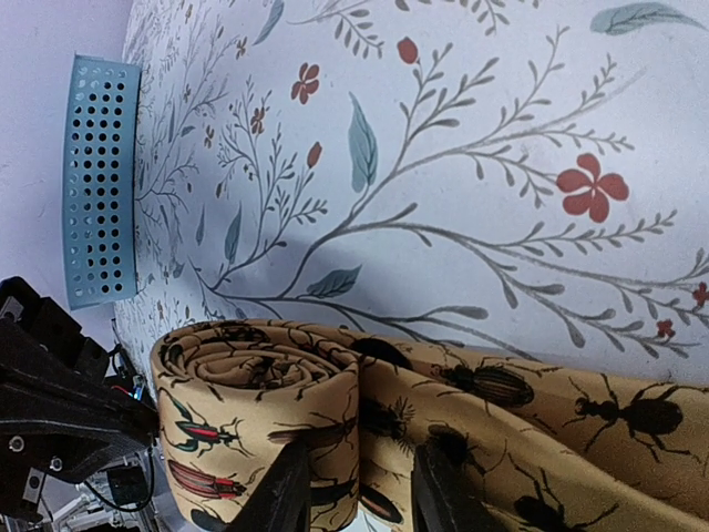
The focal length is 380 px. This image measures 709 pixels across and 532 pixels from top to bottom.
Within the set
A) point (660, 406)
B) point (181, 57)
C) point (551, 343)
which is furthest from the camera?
point (181, 57)

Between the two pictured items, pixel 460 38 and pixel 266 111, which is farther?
pixel 266 111

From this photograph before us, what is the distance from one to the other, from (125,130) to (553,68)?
0.417 metres

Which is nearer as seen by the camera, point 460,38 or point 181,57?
point 460,38

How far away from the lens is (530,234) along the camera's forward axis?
0.250 feet

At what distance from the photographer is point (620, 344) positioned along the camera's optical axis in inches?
2.46

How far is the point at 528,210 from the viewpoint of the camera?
0.076 m

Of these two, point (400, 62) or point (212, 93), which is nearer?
point (400, 62)

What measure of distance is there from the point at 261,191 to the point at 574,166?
122 millimetres

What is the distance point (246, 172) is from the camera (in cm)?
16.4

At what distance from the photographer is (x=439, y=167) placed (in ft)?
0.301

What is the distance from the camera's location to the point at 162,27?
0.289 m

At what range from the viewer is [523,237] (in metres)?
0.077

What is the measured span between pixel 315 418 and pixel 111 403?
66 mm

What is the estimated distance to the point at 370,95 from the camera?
106 millimetres

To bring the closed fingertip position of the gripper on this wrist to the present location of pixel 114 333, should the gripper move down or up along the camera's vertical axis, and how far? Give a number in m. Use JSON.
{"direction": "down", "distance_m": 0.081}

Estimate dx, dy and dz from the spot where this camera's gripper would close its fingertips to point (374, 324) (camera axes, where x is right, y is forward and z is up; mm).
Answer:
(4, 20, 34)

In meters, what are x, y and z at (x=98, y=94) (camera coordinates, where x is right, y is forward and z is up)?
(-0.278, 0.313, 0.181)

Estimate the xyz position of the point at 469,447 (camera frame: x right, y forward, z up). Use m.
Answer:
(0.026, 0.079, -0.043)

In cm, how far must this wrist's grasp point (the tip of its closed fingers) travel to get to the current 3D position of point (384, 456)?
1.3

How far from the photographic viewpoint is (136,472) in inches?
25.50

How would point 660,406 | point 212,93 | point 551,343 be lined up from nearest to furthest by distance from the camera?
point 660,406
point 551,343
point 212,93

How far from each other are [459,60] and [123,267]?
15.68 inches

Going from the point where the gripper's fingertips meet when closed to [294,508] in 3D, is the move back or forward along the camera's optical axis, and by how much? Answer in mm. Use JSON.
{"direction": "back", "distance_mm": 20}

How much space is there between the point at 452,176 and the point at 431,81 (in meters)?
0.027

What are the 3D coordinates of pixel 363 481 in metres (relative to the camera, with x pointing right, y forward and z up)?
(0.002, 0.112, -0.073)

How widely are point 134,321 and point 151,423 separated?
381 mm
